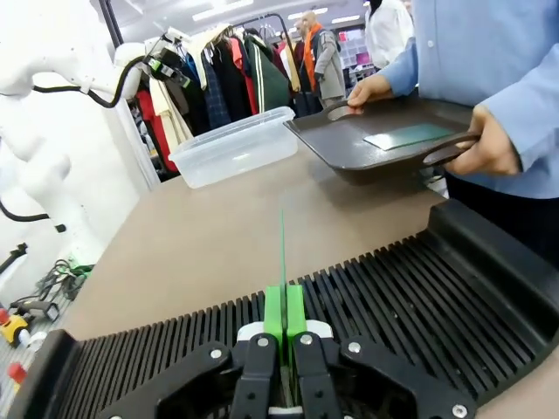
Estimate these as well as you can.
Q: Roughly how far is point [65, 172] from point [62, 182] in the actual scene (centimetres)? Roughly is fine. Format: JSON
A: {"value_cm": 6}
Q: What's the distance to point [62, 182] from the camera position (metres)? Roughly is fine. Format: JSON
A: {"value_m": 0.79}
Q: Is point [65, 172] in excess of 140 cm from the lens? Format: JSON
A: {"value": false}
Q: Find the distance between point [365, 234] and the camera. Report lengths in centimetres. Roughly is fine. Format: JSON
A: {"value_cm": 37}
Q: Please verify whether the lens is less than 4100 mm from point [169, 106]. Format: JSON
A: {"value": true}
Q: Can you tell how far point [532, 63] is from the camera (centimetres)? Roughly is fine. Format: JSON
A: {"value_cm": 29}
